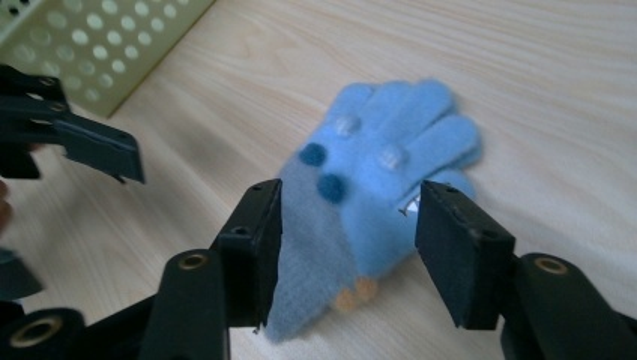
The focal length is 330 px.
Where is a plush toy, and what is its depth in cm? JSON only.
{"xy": [392, 138], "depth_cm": 15.6}
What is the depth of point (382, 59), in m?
0.193
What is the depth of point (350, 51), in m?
0.204
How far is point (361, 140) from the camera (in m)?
0.159
